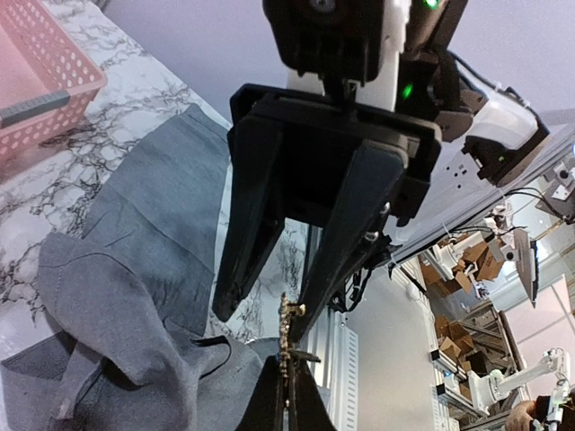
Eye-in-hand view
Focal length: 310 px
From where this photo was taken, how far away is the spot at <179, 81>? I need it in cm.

55.1 centimeters

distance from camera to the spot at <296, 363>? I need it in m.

0.084 meters

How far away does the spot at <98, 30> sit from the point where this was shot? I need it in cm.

43.9 centimeters

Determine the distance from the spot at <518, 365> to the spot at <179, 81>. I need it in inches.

122.7 inches

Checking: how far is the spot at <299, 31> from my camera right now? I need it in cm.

8.5 centimeters

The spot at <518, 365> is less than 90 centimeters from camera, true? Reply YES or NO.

NO

